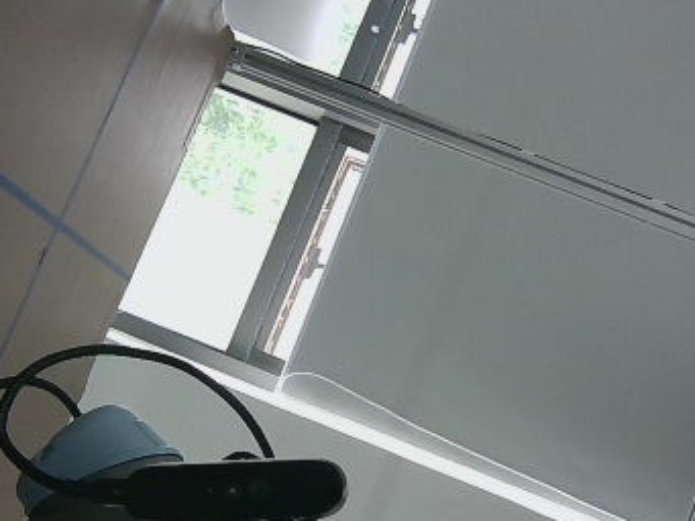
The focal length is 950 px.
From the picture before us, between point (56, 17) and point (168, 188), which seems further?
point (168, 188)

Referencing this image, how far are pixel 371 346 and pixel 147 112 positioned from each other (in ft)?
4.700

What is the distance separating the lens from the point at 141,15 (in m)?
1.011

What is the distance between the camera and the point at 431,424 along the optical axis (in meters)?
2.476

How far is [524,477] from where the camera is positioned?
2.461m

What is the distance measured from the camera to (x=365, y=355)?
248.7 centimetres

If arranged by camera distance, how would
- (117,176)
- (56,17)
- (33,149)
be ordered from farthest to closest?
1. (117,176)
2. (33,149)
3. (56,17)

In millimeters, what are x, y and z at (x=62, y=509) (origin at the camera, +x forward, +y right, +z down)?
(500, -154, 135)

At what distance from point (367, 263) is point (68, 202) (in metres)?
1.542

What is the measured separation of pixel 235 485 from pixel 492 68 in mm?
2299

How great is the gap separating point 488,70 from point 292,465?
2.289 m

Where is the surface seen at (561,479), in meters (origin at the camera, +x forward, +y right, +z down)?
(2.473, 0.558, 0.573)

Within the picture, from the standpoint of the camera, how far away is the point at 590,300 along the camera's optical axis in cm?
250.6

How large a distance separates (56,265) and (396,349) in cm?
153.6

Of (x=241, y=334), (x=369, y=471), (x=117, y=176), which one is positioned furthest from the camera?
(x=241, y=334)

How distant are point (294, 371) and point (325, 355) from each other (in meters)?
0.091

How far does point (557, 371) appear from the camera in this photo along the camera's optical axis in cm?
249.2

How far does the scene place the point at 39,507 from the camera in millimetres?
512

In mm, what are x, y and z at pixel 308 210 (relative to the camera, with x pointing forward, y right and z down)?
(2887, -118, -151)

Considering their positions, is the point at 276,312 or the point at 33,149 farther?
the point at 276,312

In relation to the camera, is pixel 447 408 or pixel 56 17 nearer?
pixel 56 17

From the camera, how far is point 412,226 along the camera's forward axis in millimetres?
2510

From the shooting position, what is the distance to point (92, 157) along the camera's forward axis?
102.7 cm
